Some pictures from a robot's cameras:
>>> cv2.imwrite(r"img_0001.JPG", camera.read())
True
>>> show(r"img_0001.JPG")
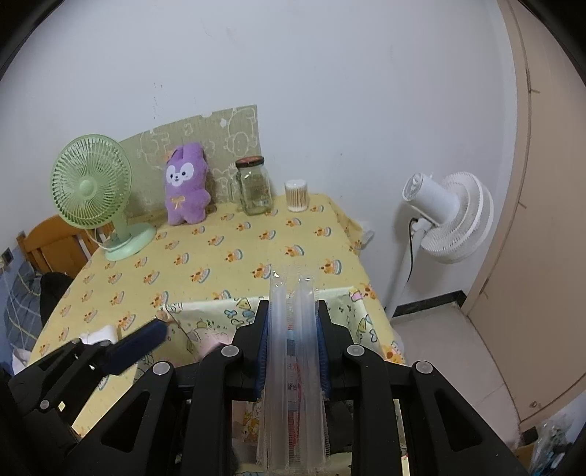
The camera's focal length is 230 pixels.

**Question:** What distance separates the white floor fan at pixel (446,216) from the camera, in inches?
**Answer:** 20.2

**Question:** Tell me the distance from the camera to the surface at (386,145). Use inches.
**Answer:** 23.2

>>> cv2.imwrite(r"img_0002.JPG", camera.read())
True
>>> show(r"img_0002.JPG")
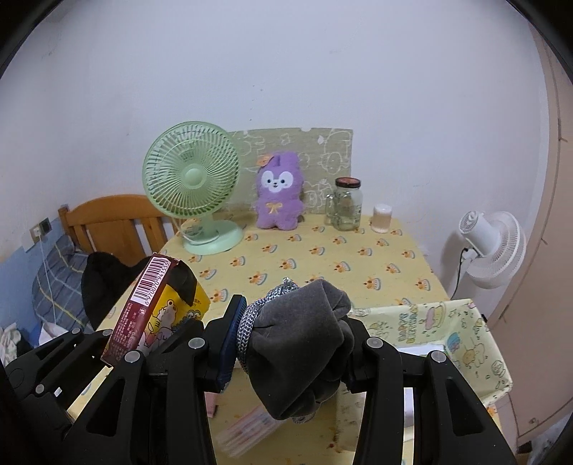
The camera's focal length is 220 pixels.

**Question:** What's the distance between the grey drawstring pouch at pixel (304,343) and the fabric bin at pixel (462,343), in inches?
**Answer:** 11.8

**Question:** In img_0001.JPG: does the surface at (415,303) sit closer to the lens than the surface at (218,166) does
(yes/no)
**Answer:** No.

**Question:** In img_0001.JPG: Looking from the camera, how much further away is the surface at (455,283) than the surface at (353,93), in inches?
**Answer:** 19.9

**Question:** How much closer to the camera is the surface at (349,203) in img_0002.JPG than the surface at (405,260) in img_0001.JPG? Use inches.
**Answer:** 4.1

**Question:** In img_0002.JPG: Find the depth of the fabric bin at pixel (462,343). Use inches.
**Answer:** 8.3

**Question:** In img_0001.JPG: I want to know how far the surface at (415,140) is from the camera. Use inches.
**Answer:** 22.7

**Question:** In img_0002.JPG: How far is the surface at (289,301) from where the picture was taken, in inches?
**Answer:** 3.4

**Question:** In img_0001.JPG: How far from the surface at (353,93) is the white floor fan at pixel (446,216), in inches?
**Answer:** 16.8

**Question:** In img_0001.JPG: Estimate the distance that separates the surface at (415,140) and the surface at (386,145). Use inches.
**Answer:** 4.4

